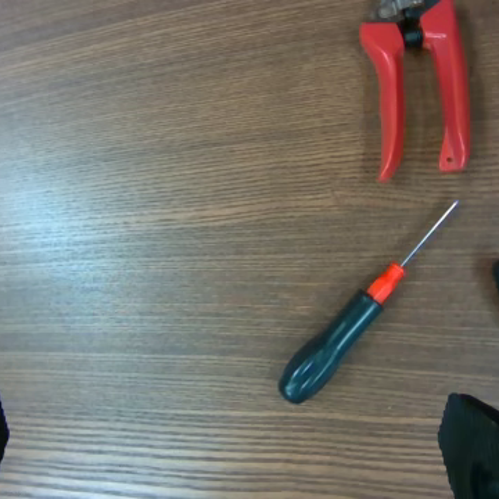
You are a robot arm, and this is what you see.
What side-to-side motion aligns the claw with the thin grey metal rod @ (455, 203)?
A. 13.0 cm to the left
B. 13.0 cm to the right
B. 13.0 cm to the right
